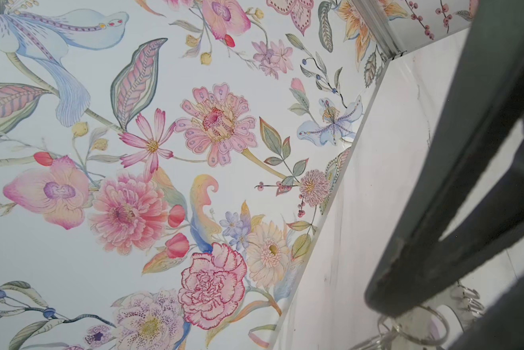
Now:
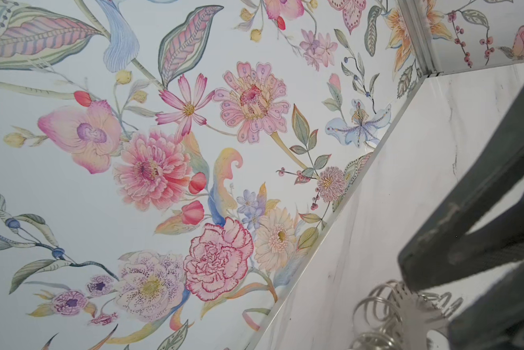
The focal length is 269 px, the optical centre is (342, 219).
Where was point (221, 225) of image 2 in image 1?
[208, 252]
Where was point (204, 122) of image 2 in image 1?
[171, 155]
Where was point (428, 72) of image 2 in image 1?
[392, 54]
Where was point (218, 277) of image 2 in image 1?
[216, 303]
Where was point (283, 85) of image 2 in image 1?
[244, 101]
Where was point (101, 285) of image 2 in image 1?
[99, 335]
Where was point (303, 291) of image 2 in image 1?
[303, 299]
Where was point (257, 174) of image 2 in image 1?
[235, 194]
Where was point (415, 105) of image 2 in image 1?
[384, 90]
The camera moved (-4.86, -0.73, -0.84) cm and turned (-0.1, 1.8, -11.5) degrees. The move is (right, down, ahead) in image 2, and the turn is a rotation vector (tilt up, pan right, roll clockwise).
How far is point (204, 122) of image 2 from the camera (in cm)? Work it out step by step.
Same point in image 1: (171, 155)
Lens distortion: small, but non-square pixels can throw off triangulation
Estimated depth ≈ 48.4 cm
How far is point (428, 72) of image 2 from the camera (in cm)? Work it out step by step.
Same point in image 1: (392, 54)
Lens distortion: small, but non-square pixels can throw off triangulation
Estimated depth ≈ 83.5 cm
